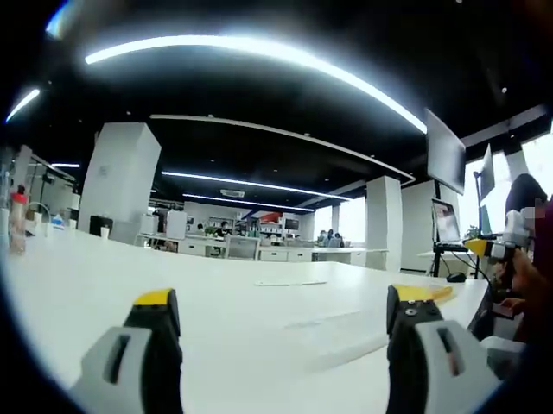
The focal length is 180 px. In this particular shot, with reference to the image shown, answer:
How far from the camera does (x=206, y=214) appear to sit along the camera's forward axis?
208.36 inches

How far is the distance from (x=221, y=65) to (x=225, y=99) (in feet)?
2.018

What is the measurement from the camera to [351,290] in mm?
557

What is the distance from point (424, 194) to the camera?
402.3 centimetres

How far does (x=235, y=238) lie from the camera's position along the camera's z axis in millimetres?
2299

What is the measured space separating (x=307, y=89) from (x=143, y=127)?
271.7 centimetres

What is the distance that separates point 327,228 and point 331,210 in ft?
2.089

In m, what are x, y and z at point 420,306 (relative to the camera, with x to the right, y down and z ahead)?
(0.071, 0.051, 0.061)

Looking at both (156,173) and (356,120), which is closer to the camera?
(356,120)

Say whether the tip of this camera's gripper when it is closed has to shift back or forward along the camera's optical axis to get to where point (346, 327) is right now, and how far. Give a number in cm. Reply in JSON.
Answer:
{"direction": "forward", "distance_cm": 16.0}

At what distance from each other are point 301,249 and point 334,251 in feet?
2.430

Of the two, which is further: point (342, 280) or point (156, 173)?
point (156, 173)

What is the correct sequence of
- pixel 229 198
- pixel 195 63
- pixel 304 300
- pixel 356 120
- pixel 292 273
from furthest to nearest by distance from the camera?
pixel 229 198 > pixel 356 120 > pixel 195 63 > pixel 292 273 > pixel 304 300

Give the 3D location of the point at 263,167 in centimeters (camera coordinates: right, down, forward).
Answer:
(-40.7, -95.5, 439.2)

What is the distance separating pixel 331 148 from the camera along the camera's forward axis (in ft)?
11.405

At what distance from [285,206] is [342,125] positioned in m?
3.605

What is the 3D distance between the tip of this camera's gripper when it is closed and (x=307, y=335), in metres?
0.233

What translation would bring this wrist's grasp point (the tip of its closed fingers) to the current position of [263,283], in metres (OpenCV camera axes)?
(-0.056, 0.236, 0.514)

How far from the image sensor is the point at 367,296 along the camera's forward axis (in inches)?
18.50

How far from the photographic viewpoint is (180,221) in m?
2.326

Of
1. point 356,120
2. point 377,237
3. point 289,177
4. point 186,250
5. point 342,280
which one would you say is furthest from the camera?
point 289,177

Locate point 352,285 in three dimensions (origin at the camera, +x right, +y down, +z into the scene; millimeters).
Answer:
(281, 305, 615)

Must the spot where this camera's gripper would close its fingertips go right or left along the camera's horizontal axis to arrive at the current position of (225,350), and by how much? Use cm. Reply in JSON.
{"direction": "left", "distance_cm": 7.5}

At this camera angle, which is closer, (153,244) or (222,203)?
(153,244)

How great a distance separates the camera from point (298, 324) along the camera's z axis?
12.18 inches

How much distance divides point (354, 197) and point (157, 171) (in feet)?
20.937

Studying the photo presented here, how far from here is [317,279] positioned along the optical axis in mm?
747
